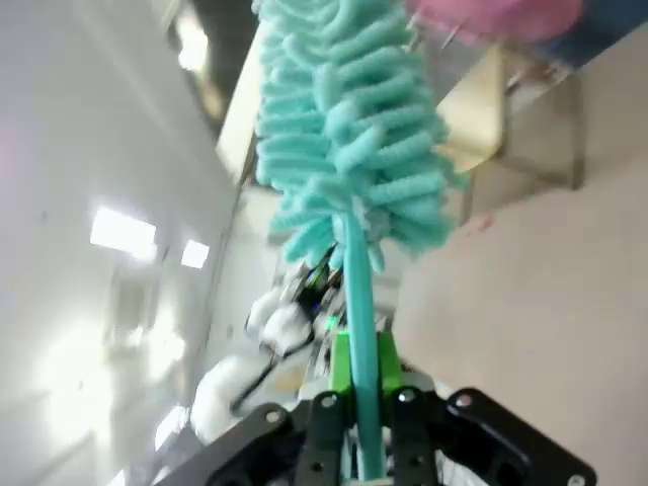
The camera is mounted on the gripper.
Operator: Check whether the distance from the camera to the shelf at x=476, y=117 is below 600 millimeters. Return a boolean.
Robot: True
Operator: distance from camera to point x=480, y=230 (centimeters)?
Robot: 75.1 centimeters.
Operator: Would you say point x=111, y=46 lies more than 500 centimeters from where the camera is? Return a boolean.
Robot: False
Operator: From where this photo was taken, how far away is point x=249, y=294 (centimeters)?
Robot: 514.2 centimeters.
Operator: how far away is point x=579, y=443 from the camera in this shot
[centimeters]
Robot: 33.0 centimeters.
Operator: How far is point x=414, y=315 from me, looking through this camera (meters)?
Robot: 1.051 meters.
